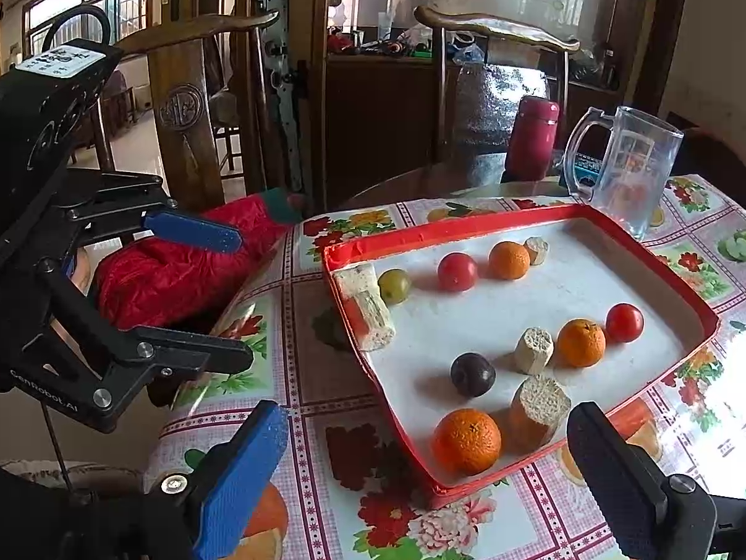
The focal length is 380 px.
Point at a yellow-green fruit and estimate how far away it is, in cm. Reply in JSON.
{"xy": [395, 286], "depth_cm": 27.1}
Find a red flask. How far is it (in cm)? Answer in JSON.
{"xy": [532, 137], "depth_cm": 53.1}
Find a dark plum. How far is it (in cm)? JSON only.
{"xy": [472, 373], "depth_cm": 21.9}
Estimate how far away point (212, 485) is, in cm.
6.8
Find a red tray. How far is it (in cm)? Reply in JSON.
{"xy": [678, 281], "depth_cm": 30.8}
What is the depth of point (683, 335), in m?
0.29
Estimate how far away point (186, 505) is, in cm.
6.2
